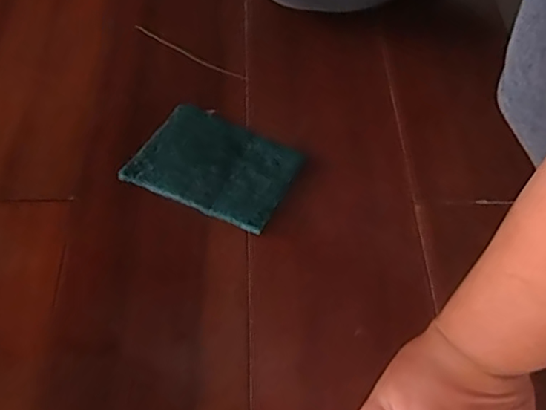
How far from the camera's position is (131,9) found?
0.513 meters

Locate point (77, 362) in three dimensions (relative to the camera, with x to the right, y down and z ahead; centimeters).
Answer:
(-12.1, 9.7, 33.9)

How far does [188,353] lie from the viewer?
344 mm

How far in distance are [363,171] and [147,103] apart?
0.599 ft

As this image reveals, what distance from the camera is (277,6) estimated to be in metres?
0.534

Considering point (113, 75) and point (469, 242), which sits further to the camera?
point (113, 75)

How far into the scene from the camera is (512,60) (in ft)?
1.313

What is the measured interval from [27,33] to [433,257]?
394 millimetres

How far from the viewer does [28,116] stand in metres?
0.440

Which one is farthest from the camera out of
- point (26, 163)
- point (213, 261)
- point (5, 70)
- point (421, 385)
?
point (5, 70)

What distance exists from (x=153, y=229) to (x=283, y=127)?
0.455 ft

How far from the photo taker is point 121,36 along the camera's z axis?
19.46 inches

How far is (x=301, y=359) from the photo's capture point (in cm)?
35.0

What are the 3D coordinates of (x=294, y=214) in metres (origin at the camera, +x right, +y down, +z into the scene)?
(0.015, 0.007, 0.401)

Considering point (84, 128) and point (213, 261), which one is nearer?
point (213, 261)

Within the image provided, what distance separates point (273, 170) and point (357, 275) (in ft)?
0.334

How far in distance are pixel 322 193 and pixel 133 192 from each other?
0.140 metres

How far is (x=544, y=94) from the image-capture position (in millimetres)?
363

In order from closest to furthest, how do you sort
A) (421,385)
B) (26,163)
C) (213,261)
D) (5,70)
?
(421,385)
(213,261)
(26,163)
(5,70)

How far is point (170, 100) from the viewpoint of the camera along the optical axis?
45.2cm

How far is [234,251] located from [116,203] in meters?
0.094

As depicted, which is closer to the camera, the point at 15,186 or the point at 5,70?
the point at 15,186

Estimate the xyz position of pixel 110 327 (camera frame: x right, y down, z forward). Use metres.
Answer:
(-0.104, 0.078, 0.351)
